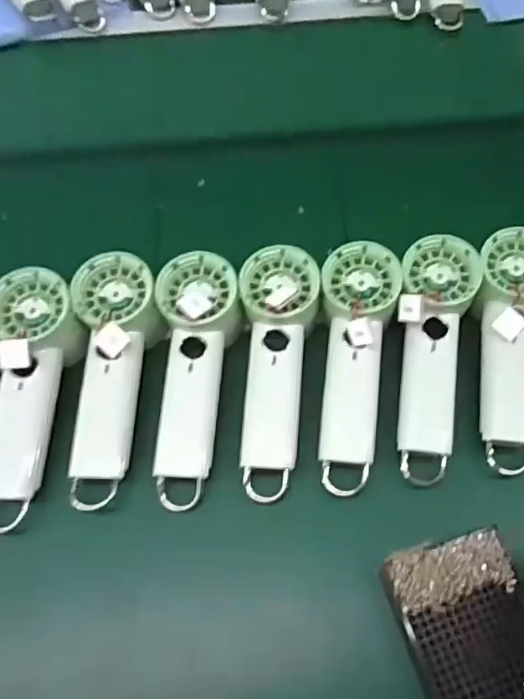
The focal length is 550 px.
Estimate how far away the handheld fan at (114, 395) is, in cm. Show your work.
Edges: (109, 252), (106, 507)
Physical span ≈ 20.0 cm
Span in the image = √((109 - 106)² + (507 - 252)²) = 255 px
Depth = focal length · physical span / span in the image = 550 · 20.0 / 255 = 43.1 cm
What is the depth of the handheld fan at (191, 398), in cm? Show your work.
Edges: (194, 251), (192, 509)
Physical span ≈ 20.5 cm
Span in the image = √((194 - 192)² + (509 - 251)²) = 258 px
Depth = focal length · physical span / span in the image = 550 · 20.5 / 258 = 43.7 cm
